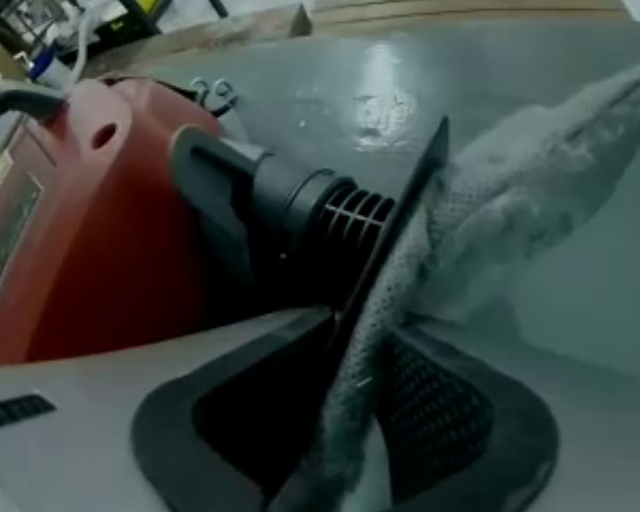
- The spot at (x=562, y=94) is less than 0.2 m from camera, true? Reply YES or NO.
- NO
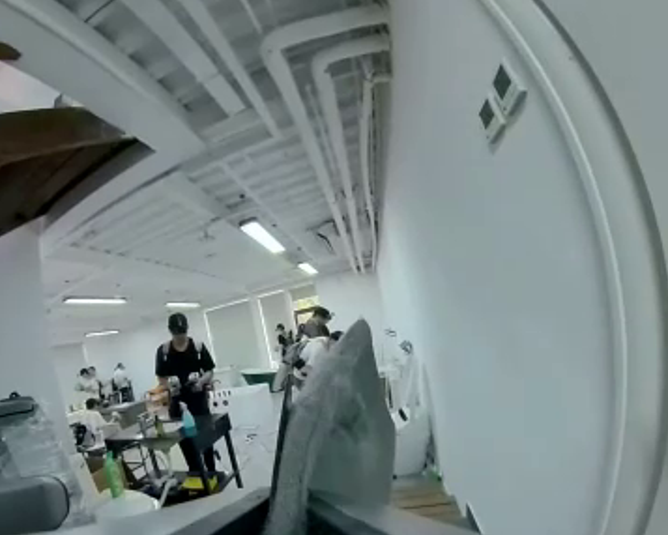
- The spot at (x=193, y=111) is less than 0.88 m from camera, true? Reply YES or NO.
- NO
